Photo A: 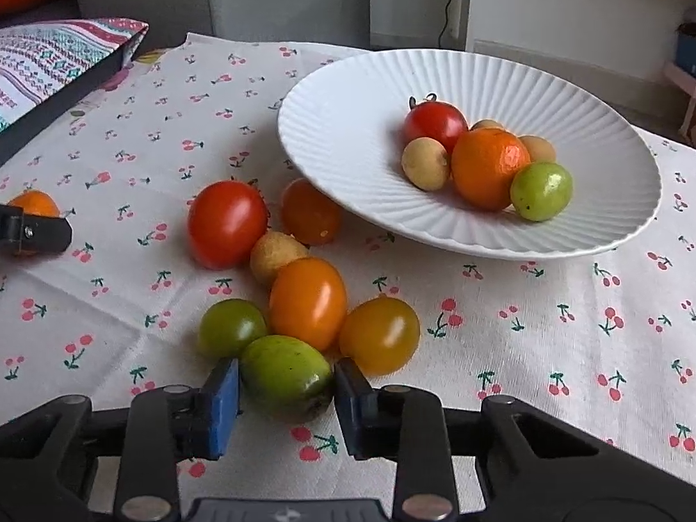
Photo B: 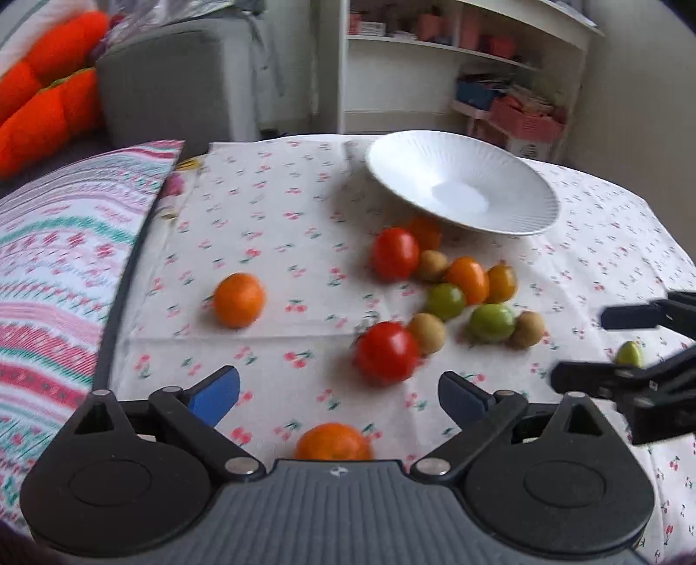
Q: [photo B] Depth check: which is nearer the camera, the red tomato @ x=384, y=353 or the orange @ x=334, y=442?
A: The orange sits closer.
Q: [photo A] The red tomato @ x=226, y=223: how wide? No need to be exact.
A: I'd put it at 4cm.
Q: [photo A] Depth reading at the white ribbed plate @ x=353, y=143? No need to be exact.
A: Approximately 25cm.
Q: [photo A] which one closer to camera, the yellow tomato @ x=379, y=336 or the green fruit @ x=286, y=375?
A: Closer: the green fruit
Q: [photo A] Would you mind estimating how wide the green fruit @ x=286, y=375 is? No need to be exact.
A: Approximately 3cm.
